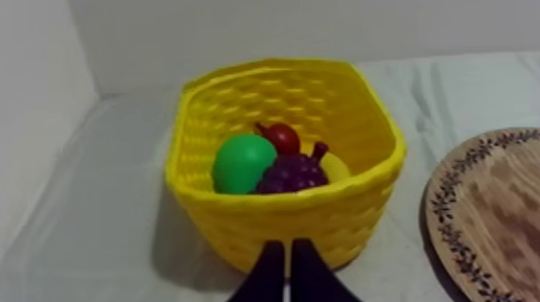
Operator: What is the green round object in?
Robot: The yellow basket
Operator: The surface at <97, 88> is how far from the camera, in cm? A rough figure will do. Reply in plain English.
Robot: Depth: 72 centimetres.
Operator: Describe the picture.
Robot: A yellow basket holding colorful fruit-like objects sits on a pale cloth, with a round wooden board with a patterned rim to its right and dark gripper fingers at the bottom.
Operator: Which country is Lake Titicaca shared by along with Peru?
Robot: Bolivia
Operator: Determine whether the surface at <305, 198> is located at a distance greater than 20 centimetres from the camera.
Robot: yes
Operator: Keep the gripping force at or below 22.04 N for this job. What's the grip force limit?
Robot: 22.04 N
Operator: camera to the yellow basket at <282, 228> distance pls
[cm] A rough figure will do. Reply in plain English.
Robot: 27 centimetres, roughly.
Operator: Camera distance of the surface at <420, 219>, in cm? A rough figure will do. Reply in plain English.
Robot: About 37 centimetres from the camera.
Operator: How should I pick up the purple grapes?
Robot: Grip the bunch gently around its body and lift straight up without knocking the things beside it.
